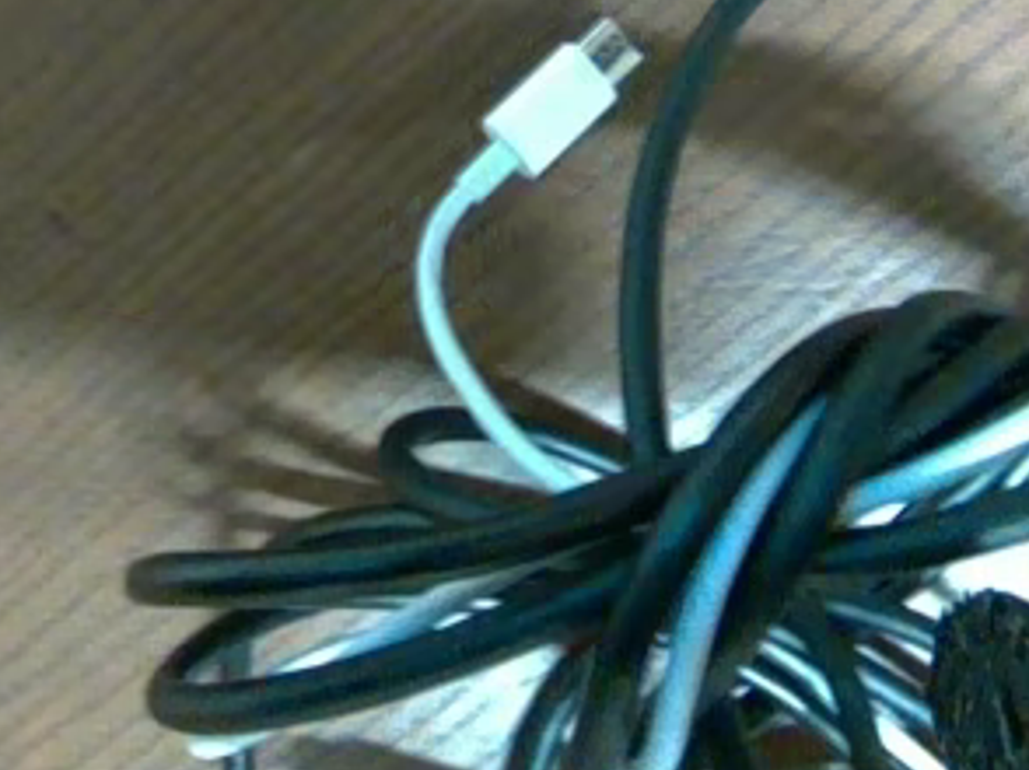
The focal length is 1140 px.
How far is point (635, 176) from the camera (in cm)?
15.7
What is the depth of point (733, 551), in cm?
9.4
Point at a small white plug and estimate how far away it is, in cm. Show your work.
Location: (561, 103)
Endpoints: (507, 150), (628, 38)
Span in pixels = sqrt((628 - 507)^2 + (150 - 38)^2) = 165 px
Physical span ≈ 2.3 cm
Distance = focal length * physical span / span in pixels = 1140 * 2.3 / 165 = 15.9 cm
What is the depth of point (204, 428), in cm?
16.9
